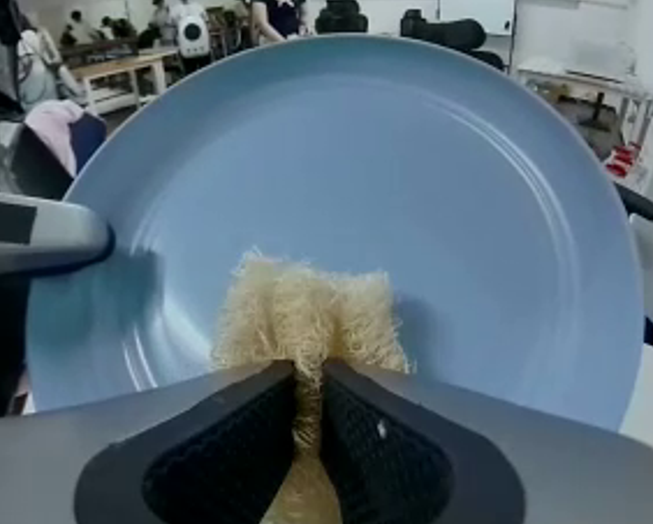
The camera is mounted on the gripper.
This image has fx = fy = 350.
depth at the surface at (617, 112):
10.8ft.
the surface at (628, 89) depth (from camera):
6.1ft.
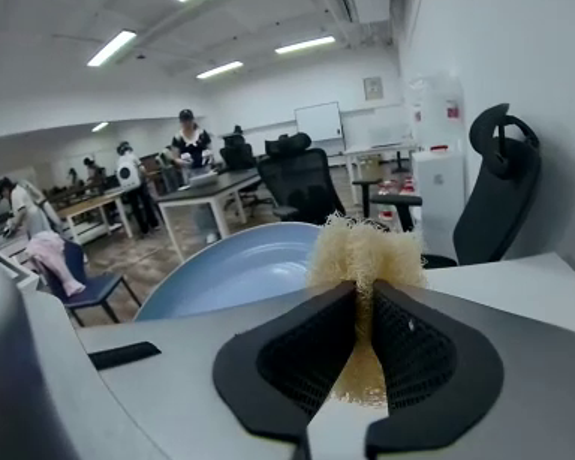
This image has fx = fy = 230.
depth at the sponge near (364, 259):
0.4ft.
the plate near (235, 268) depth (from camera):
1.0ft.
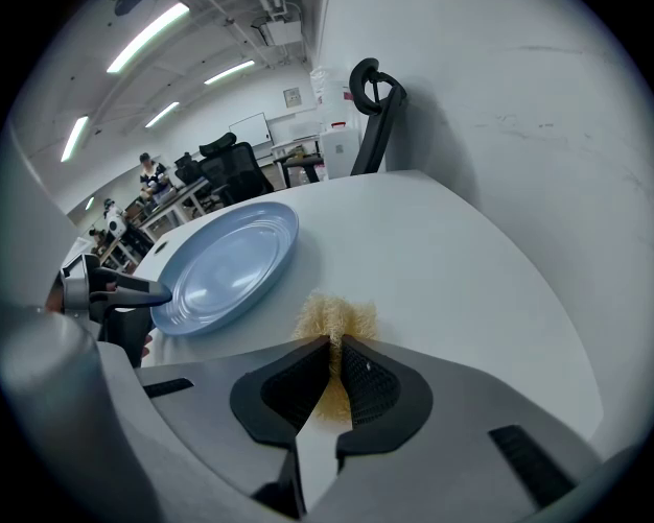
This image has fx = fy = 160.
depth at the plate near (229, 267):
0.7ft.
the sponge near (333, 316) depth (from camera):
0.4ft.
